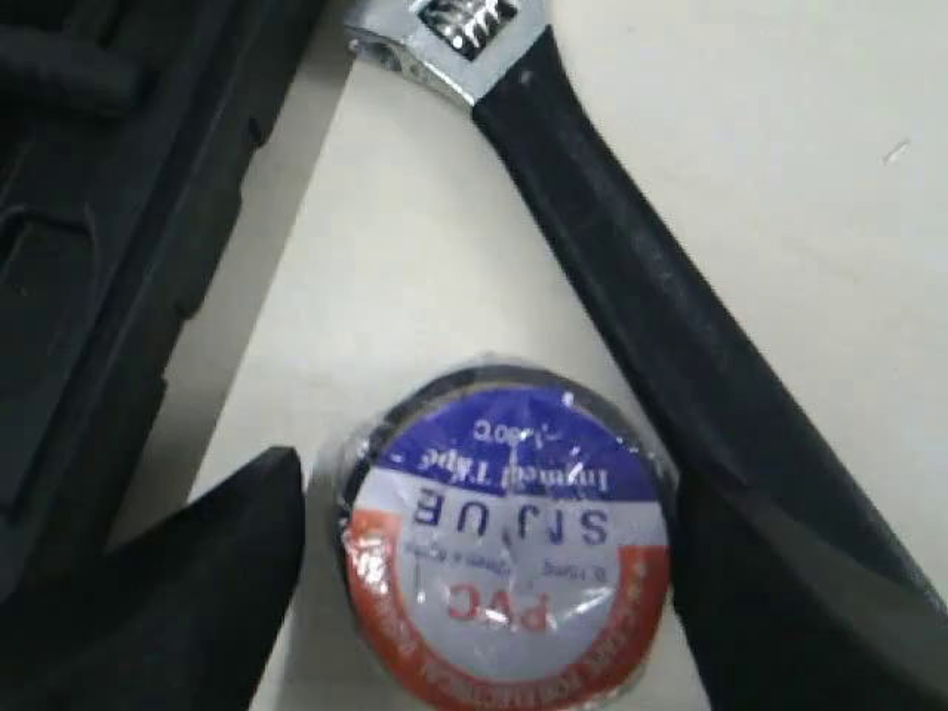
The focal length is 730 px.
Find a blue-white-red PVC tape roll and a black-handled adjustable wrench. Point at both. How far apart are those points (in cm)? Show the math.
Blue-white-red PVC tape roll: at (504, 541), depth ≈ 10.4 cm
Black-handled adjustable wrench: at (637, 283), depth ≈ 13.3 cm
Difference in the image plane ≈ 4.6 cm
Depth difference = 13.3 - 10.4 = 2.9 cm
Straight-line distance = √(difference in the image plane² + depth difference²) = √(4.6² + 2.9²) = 5.4 cm
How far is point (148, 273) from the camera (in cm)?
11.7
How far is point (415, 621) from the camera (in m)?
0.102
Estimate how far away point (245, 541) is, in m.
0.094
